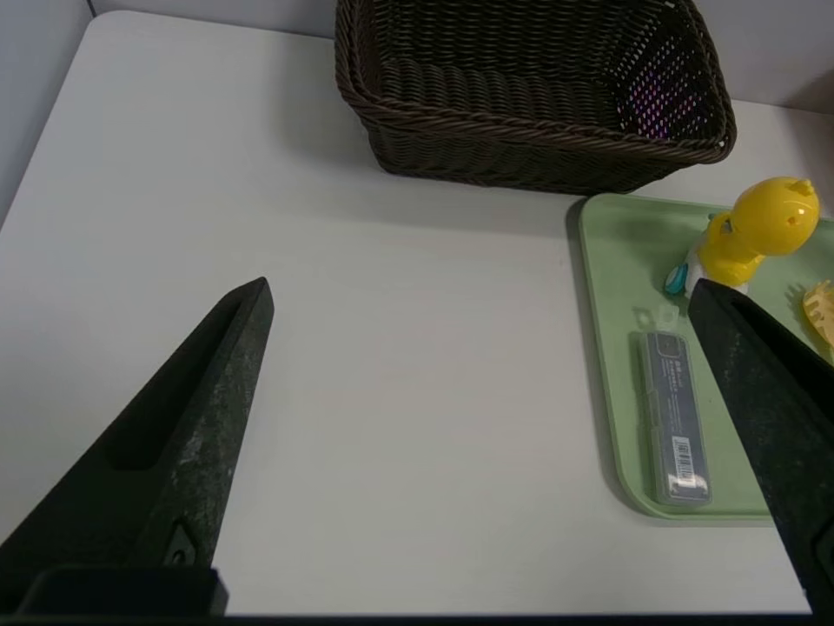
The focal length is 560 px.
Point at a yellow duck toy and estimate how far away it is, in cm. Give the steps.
Position in the image: (766, 229)
Endpoints: (685, 291), (811, 185)
Apparent size = √((811 - 685)² + (291 - 185)²) = 165 px
Real size ≈ 11.2 cm
Distance from the camera = focal length × real size / apparent size = 560 × 11.2 / 165 = 38.0 cm
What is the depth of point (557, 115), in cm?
52.3
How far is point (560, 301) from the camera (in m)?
0.440
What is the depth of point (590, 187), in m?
0.479
